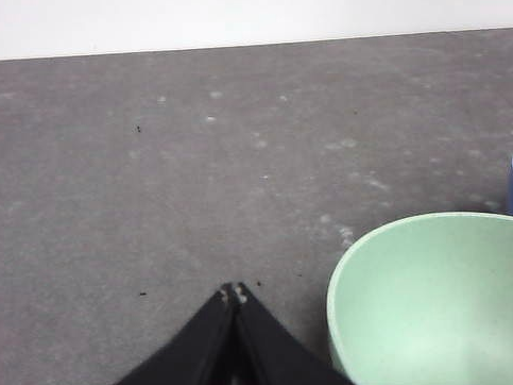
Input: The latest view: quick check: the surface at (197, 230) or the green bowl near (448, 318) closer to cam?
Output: I'd say the green bowl near (448, 318).
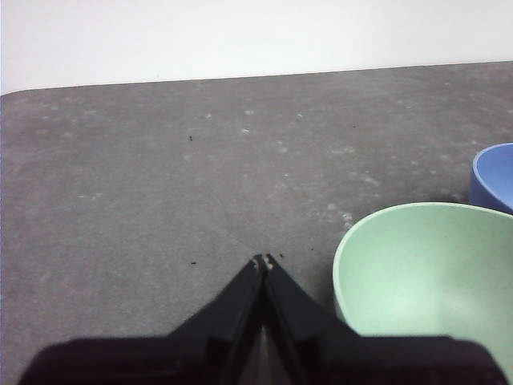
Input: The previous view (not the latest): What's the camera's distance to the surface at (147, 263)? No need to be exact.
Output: Somewhere near 33 cm.
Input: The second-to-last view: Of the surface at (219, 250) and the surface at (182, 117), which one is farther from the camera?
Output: The farther one is the surface at (182, 117).
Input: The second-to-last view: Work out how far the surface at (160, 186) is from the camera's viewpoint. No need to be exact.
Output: 42 cm.
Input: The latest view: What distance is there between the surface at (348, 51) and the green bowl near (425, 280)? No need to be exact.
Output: The distance is about 66 cm.
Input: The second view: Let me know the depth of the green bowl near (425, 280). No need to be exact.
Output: About 25 cm.
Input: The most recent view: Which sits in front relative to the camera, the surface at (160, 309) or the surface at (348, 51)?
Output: The surface at (160, 309) is closer.
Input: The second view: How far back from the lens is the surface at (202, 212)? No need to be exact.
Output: Approximately 37 cm.
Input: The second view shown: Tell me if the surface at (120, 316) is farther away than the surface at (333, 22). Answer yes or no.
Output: no
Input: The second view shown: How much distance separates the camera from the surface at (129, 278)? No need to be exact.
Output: Its depth is about 30 cm.
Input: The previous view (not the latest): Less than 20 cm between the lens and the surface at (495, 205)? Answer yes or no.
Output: no
